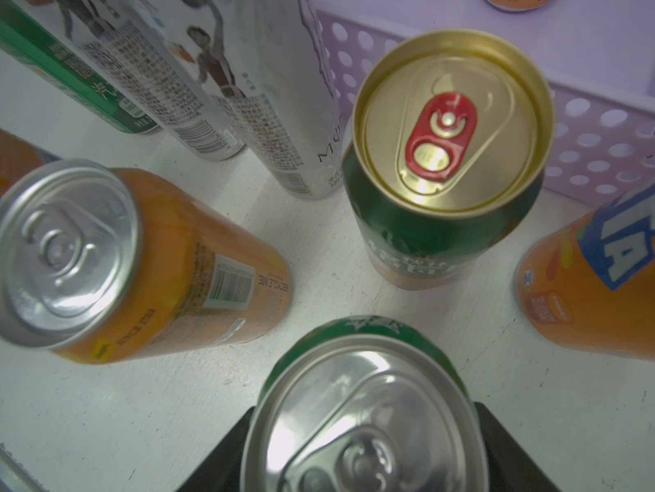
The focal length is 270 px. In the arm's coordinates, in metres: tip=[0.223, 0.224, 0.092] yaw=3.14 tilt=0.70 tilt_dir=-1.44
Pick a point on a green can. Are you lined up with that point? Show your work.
Green can: pixel (360, 383)
Spot straight below the gripper: (351, 415)
Offset right in the image ≈ 0.005 m
Offset up in the image ≈ 0.015 m
Image right, in the arm's axes = (cos(yaw), sin(yaw)) = (cos(3.14), sin(3.14)) = (-1.000, 0.002)
Image up, in the arm's axes = (-sin(yaw), cos(yaw)) = (-0.002, -1.000)
Move = offset right × image right + offset up × image up = 0.005 × (-1.000, 0.002) + 0.015 × (-0.002, -1.000) = (-0.005, -0.015) m
New position = tip + move = (0.223, 0.224) + (-0.005, -0.015) = (0.218, 0.209) m
Length of the move = √((-0.005)² + (-0.015)²) = 0.016 m
Lined up (within 0.02 m)? 0.016 < 0.02, so yes
